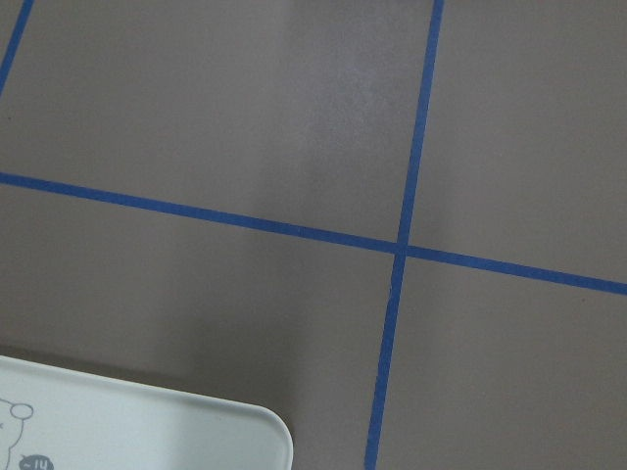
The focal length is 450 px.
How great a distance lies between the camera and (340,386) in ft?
1.267

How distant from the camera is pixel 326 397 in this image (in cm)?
38.4

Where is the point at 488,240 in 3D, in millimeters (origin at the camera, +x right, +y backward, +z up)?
(159, -411, -6)

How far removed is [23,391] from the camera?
37.9cm

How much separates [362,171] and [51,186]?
0.288 m

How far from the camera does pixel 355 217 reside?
413mm

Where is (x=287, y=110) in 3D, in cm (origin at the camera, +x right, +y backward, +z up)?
(-2.5, -43.2, 11.8)

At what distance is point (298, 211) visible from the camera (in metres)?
0.414

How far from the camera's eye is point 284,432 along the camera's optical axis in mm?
371

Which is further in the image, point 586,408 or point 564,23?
point 564,23

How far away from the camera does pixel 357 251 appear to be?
408mm

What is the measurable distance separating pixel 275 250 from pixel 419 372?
16.4cm

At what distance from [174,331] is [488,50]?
39.9 cm

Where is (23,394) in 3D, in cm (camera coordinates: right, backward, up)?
(-24.5, -37.8, -13.5)

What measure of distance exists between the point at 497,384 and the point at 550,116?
10.09 inches

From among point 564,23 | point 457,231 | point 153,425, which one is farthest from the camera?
point 564,23

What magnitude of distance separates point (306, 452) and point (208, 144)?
286mm

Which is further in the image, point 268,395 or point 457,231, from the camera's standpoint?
point 457,231

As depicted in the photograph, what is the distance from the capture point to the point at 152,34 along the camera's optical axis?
0.446m

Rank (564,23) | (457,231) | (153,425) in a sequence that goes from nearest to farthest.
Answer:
(153,425)
(457,231)
(564,23)

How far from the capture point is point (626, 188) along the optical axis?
421 millimetres

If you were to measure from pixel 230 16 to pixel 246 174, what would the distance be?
0.166m
